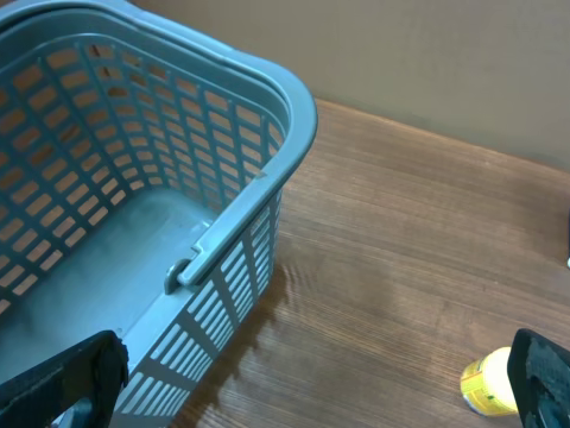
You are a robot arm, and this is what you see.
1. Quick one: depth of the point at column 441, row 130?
0.639 m.
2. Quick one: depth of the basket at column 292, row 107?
0.273 m.
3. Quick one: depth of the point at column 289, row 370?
0.446 m.
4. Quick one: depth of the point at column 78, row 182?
0.461 m.
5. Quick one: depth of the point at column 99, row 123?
0.440 m.
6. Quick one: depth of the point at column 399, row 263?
0.508 m.
